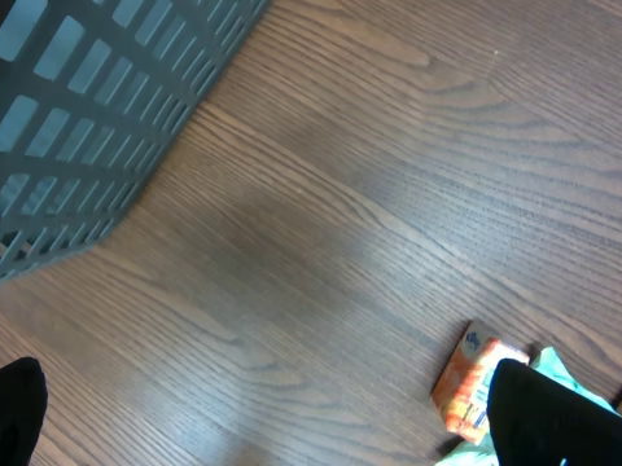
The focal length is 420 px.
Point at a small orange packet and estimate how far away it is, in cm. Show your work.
Location: (461, 388)
Opposite edges: (447, 430), (500, 341)
Apparent size = sqrt((500 - 447)^2 + (430 - 341)^2) = 104 px
Physical size: about 7.4 cm
Depth = focal length * physical size / apparent size = 420 * 7.4 / 104 = 29.9 cm
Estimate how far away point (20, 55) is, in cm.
15.0
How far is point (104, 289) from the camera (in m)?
0.396
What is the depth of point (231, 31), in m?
0.319
